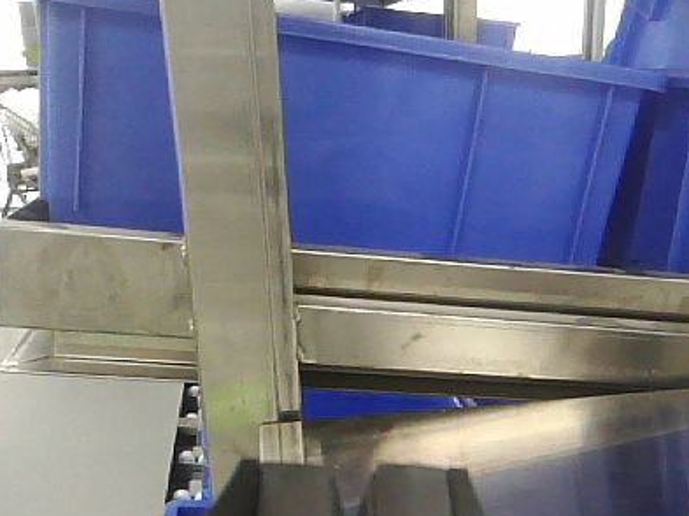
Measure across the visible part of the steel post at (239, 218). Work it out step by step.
Real size ≈ 5.9 cm
Edge pixels: (184, 224), (289, 213)
Size in pixels = √((289 − 184)² + (224 − 213)²) = 106 px
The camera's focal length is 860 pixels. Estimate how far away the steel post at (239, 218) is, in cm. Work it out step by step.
Distance = focal length × real size ÷ size in pixels = 860 × 5.9 ÷ 106 = 47.9 cm
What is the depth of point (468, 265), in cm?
55.7
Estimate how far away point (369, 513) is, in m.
0.100
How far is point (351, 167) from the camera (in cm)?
61.6
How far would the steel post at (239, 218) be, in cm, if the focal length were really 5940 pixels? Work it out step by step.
Distance = focal length × real size ÷ size in pixels = 5940 × 5.9 ÷ 106 = 330.6 cm
